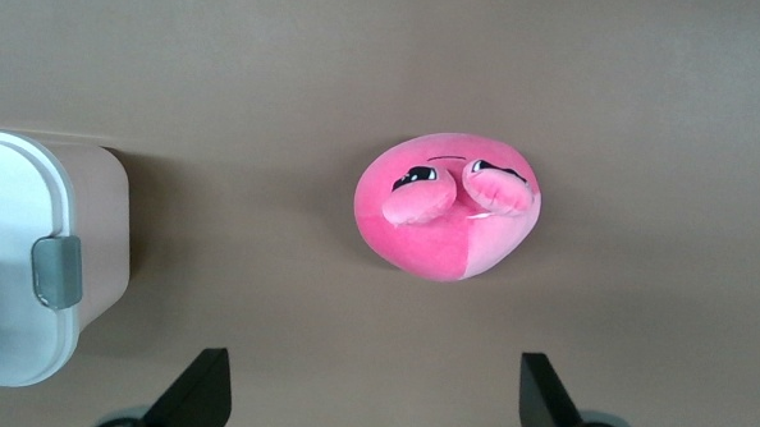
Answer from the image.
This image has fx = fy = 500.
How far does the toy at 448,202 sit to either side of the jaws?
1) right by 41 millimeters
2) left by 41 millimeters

1) right by 41 millimeters

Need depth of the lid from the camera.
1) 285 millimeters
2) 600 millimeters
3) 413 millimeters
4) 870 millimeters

3) 413 millimeters

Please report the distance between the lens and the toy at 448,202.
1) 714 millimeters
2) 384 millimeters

2) 384 millimeters

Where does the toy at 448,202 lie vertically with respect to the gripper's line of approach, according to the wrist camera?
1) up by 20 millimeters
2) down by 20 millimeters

1) up by 20 millimeters

